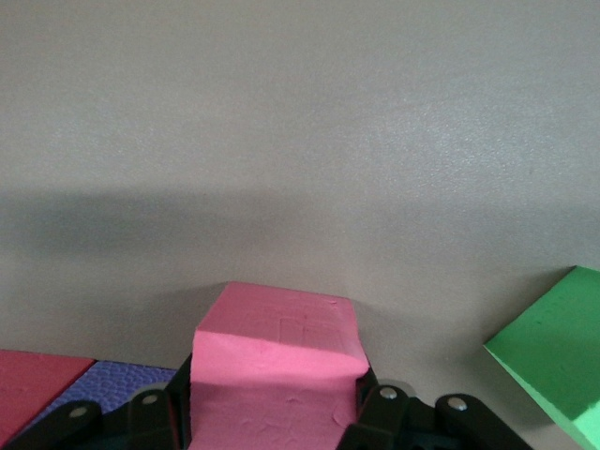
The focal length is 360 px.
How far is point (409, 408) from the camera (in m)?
0.110
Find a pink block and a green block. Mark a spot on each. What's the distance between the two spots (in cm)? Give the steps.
Pink block: pixel (279, 360), depth ≈ 12.1 cm
Green block: pixel (548, 349), depth ≈ 15.1 cm
Difference in the image plane ≈ 11.2 cm
Depth difference = 15.1 - 12.1 = 3.0 cm
Distance = sqrt(difference in the image plane^2 + depth difference^2) = sqrt(11.2^2 + 3.0^2) = 11.6 cm
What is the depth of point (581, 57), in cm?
16.6
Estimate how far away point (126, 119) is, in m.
0.168
